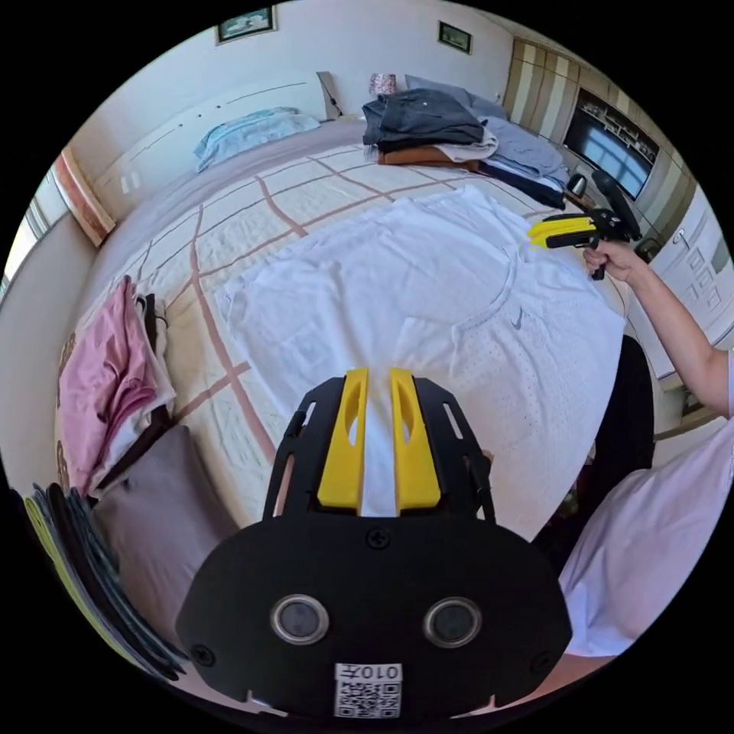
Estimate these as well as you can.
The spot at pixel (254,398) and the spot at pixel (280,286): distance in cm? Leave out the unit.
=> 16.1
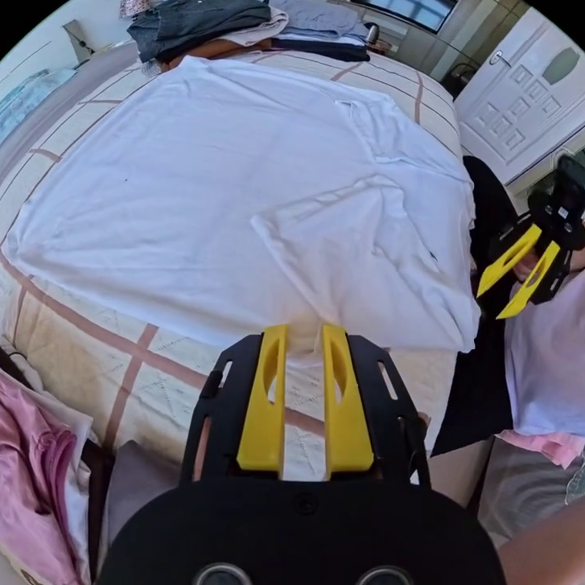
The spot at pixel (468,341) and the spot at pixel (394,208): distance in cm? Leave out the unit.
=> 21.1
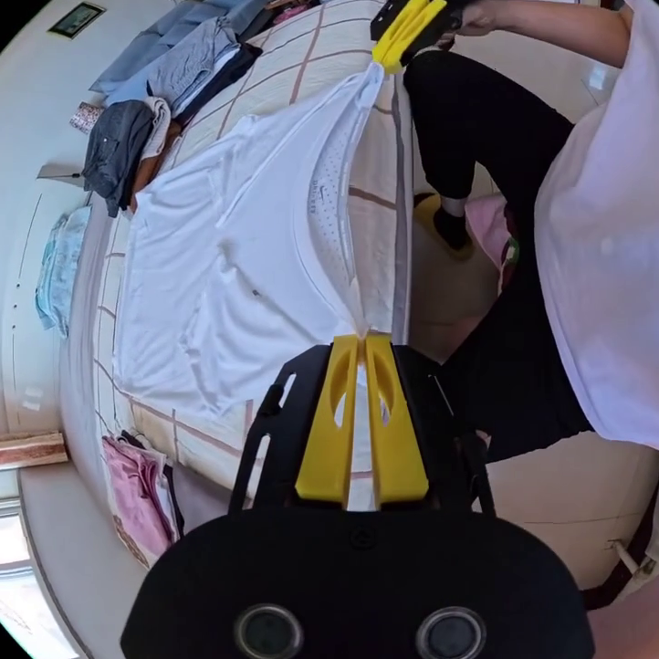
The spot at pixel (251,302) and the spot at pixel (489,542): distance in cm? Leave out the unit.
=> 38.6
